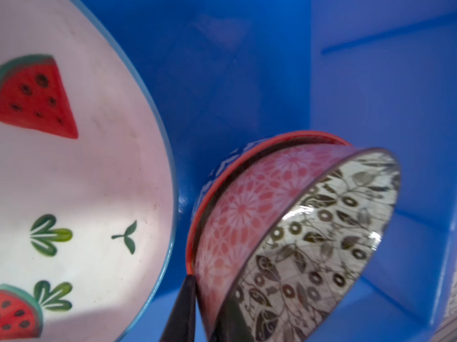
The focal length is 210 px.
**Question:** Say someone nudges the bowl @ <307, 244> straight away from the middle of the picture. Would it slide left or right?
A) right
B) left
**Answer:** A

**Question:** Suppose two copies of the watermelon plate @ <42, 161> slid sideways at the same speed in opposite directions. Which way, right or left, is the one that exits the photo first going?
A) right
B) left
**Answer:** B

